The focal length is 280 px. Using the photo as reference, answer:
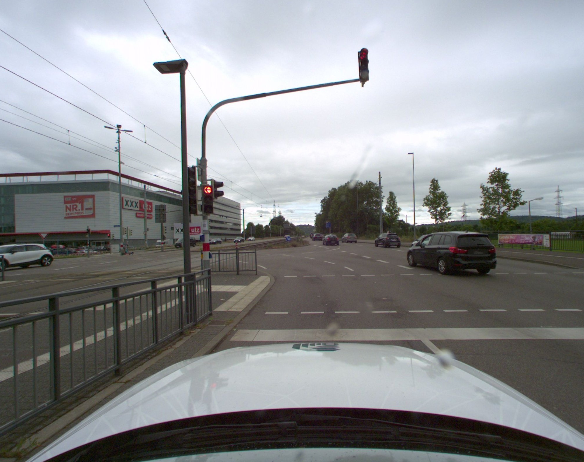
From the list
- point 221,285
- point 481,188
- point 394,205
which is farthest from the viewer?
point 394,205

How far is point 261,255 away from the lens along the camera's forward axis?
880 inches

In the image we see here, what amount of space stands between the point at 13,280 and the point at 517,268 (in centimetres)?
2085

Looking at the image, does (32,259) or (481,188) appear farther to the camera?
(481,188)

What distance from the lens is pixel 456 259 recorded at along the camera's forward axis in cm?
944

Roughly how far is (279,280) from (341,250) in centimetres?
1697

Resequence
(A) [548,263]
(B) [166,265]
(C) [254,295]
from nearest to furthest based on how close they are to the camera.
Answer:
(C) [254,295], (A) [548,263], (B) [166,265]

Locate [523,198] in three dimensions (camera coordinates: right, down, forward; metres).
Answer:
(19.21, -2.62, 22.26)

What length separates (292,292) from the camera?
7.67 m

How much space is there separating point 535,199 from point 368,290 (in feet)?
90.3

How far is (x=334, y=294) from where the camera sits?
7290mm

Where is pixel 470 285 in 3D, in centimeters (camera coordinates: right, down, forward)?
(521, 157, 787)

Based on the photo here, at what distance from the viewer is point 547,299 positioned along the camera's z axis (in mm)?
6077

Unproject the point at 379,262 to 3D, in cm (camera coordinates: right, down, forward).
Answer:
(483, 169, 1511)

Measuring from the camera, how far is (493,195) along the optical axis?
23868 millimetres

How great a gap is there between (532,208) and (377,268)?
22974 mm

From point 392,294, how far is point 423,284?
5.91 feet

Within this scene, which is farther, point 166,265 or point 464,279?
point 166,265

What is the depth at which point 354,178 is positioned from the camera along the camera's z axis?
71968 mm

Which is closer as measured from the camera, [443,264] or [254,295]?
[254,295]

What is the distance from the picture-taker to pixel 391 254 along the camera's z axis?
2041 cm

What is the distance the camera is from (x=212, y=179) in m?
8.49

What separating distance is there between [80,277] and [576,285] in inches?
687
